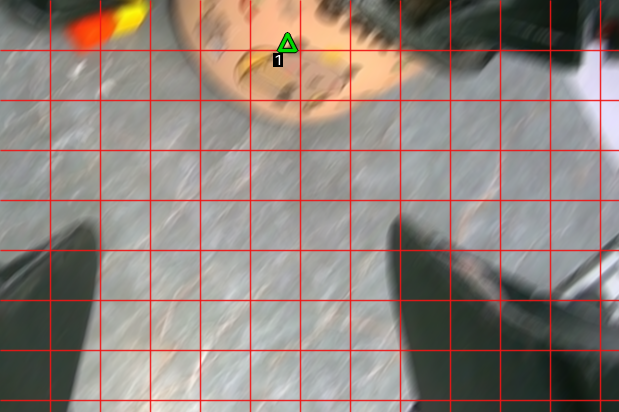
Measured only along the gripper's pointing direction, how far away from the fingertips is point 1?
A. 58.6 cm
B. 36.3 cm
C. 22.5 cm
C
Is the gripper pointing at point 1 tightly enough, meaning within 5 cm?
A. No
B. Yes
A
